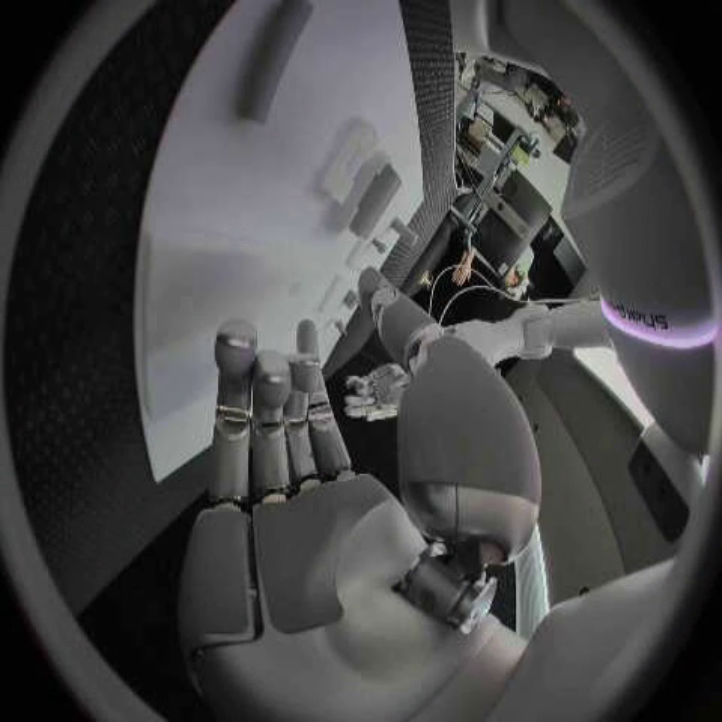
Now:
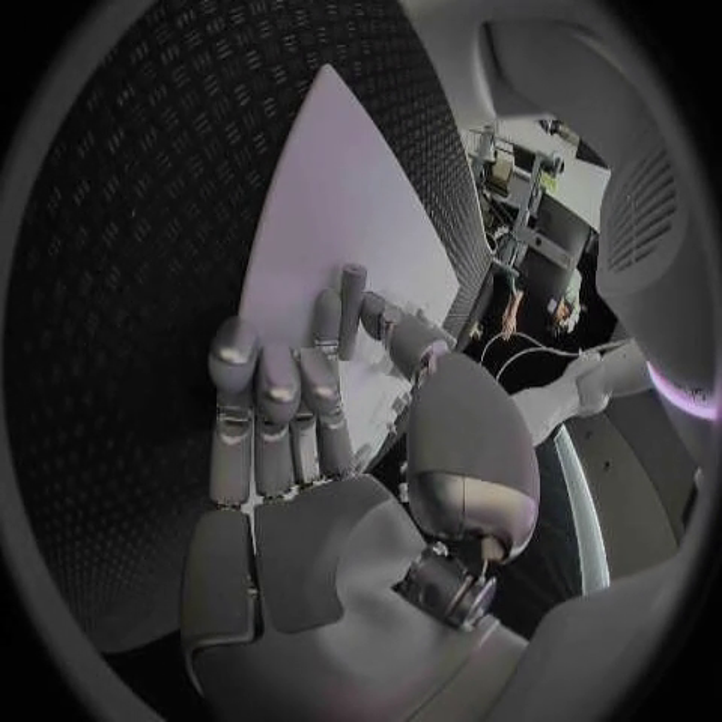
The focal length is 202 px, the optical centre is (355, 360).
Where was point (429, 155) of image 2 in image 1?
[425, 27]
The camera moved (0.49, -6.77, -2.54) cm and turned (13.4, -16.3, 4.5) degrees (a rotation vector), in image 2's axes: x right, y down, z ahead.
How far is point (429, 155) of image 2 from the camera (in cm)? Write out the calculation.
Match in image 1: (425, 27)
Lens distortion: too large to triangulate
Depth ≈ 12.5 cm
